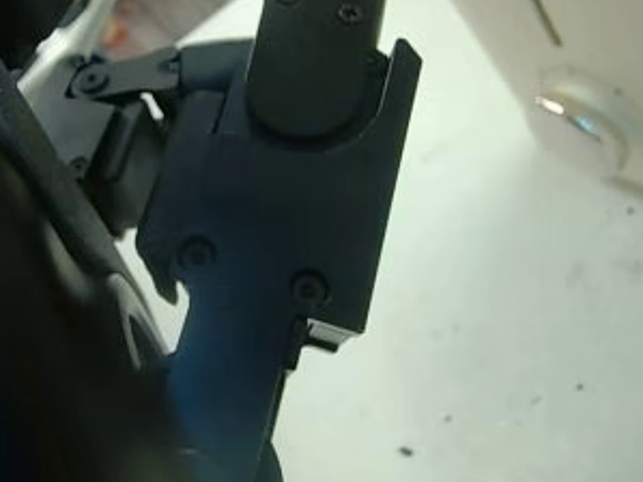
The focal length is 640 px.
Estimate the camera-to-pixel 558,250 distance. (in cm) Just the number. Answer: 22.5
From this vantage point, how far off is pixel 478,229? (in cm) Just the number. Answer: 25.2
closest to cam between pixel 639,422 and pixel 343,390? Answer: pixel 639,422
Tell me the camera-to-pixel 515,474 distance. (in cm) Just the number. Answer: 18.6
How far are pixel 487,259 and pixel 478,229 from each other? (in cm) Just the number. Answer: 1.5
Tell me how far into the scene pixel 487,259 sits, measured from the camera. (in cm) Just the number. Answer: 24.0
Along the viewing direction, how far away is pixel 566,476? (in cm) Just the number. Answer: 17.8
